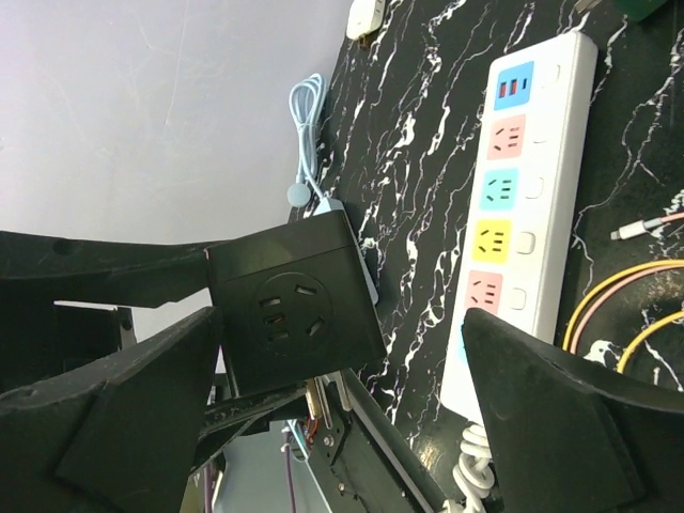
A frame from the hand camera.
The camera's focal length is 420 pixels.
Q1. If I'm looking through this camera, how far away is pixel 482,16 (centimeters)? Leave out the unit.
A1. 40.9

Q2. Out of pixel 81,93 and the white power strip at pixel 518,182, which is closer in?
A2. white power strip at pixel 518,182

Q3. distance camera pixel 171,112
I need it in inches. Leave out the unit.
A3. 25.0

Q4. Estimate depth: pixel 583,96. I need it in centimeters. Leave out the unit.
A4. 30.0

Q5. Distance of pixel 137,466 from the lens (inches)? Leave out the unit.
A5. 3.5

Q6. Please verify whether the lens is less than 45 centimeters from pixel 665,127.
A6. Yes

